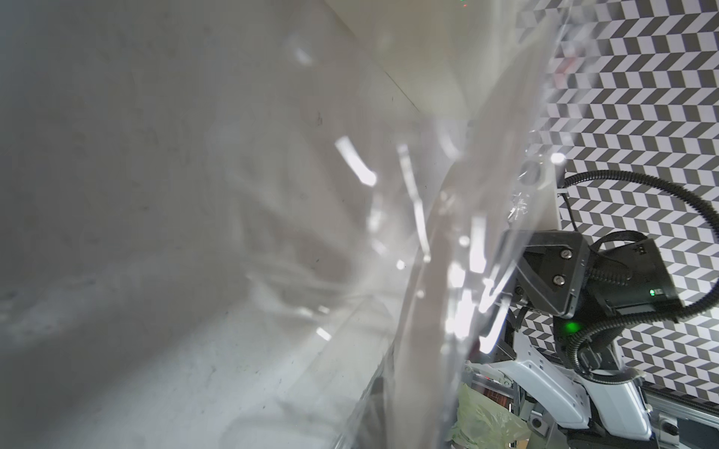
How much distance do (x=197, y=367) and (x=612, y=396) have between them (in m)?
0.502

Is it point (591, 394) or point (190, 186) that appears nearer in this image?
point (190, 186)

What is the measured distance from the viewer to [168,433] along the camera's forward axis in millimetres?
94

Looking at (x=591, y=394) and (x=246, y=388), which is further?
(x=591, y=394)

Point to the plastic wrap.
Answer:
(388, 233)

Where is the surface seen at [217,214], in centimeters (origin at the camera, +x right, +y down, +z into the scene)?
(-5.8, -0.5, 9.6)

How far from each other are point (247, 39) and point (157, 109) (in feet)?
0.141

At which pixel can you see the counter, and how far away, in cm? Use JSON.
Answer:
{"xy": [117, 388], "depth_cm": 7.6}

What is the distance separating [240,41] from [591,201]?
756 mm

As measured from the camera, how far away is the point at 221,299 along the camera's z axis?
0.105 m

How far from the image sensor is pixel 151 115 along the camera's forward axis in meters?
0.071

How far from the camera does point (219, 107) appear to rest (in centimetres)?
8.9

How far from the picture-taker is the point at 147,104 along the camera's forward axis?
7.0 centimetres

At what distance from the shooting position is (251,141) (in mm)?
104

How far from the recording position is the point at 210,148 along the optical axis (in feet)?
0.291

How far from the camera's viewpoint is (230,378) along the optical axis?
11.7cm

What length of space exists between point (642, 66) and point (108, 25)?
75.3 cm

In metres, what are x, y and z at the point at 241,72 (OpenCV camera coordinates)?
(-0.047, -0.055, 0.094)

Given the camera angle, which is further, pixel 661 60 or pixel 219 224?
pixel 661 60
